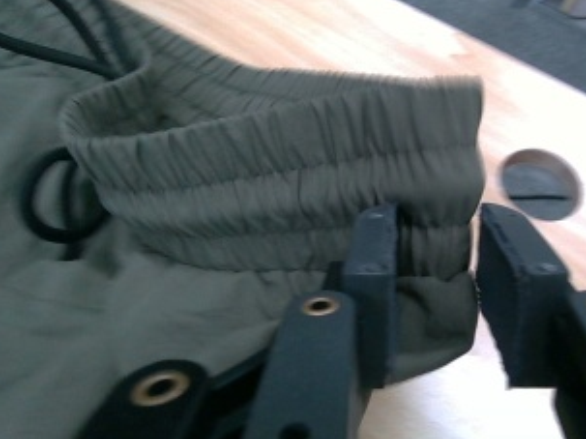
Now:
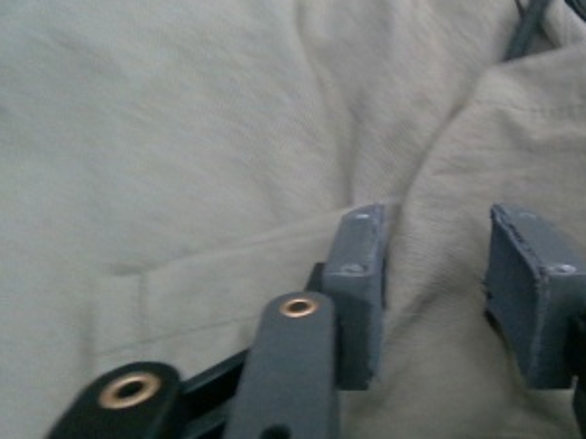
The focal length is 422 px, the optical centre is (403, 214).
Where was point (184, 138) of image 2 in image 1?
out of view
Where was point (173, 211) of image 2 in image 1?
out of view
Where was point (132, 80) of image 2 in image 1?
out of view
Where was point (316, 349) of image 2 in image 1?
on the gripper
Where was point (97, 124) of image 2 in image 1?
out of view
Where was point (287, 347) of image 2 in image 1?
on the gripper
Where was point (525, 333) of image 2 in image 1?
on the gripper
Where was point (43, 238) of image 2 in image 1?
out of view
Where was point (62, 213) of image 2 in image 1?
out of view
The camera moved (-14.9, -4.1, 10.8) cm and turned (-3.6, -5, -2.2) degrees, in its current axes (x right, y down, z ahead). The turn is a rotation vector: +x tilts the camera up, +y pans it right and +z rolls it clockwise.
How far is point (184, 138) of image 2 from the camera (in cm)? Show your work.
Same point in image 1: out of view, so can't triangulate
Estimated depth ≈ 13.5 cm
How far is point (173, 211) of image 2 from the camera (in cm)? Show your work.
Same point in image 1: out of view, so can't triangulate
Estimated depth ≈ 12.5 cm
